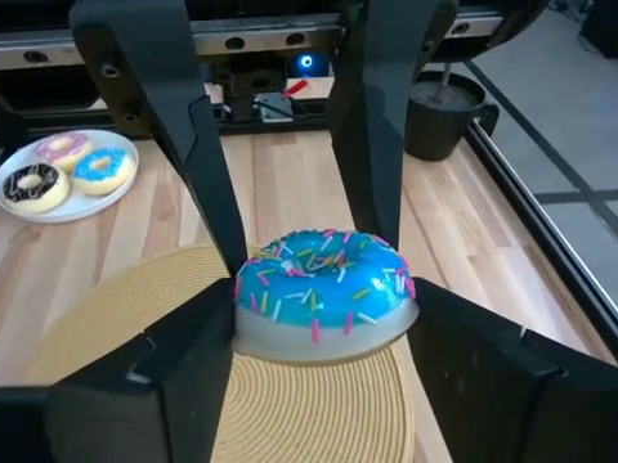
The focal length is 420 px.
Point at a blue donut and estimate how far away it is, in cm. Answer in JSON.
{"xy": [92, 174], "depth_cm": 56.2}
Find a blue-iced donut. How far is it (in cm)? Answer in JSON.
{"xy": [323, 293], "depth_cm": 8.7}
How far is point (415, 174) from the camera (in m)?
0.622
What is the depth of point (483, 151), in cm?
64.3
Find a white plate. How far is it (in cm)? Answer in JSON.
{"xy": [80, 206], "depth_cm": 55.3}
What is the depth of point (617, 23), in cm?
295.7
